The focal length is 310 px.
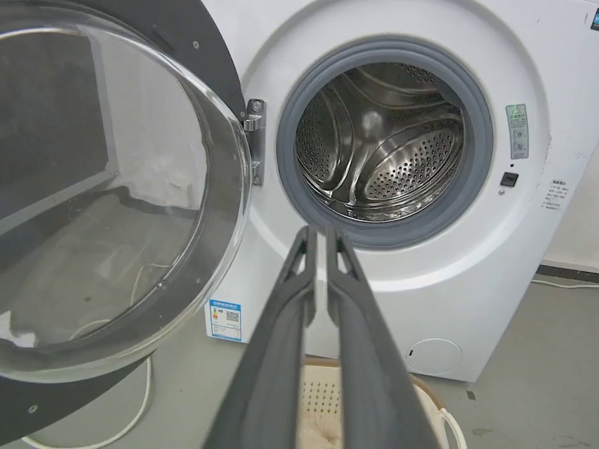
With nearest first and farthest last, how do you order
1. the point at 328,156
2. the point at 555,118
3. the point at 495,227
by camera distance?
the point at 555,118, the point at 495,227, the point at 328,156

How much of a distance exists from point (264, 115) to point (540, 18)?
39.1 cm

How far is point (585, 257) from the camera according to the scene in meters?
0.98

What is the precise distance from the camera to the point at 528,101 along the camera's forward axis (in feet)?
1.27

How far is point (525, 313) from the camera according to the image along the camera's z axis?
2.830 feet

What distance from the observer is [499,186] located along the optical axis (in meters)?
0.45

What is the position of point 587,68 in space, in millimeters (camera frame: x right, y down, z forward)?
(373, -203, 341)

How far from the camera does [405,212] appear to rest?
0.54 meters

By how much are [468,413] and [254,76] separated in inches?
29.82

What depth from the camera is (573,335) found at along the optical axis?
30.96 inches

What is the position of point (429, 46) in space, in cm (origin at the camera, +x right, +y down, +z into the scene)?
(17.5, -24.3, 38.8)

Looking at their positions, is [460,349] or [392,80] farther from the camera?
[392,80]

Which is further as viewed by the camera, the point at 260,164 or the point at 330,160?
the point at 330,160

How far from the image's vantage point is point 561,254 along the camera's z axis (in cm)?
98.8

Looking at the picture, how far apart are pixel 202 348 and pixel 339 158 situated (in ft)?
1.93

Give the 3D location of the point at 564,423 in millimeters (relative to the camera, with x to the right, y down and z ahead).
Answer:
(559, 425, 575)

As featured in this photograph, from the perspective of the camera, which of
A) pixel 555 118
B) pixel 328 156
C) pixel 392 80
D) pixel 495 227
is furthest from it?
pixel 328 156

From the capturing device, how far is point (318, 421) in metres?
0.51

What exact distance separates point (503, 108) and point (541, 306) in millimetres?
811

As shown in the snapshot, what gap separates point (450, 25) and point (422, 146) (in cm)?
45.5

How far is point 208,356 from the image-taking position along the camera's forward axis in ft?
2.27

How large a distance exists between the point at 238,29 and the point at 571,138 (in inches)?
19.35

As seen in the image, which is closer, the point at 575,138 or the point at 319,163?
the point at 575,138
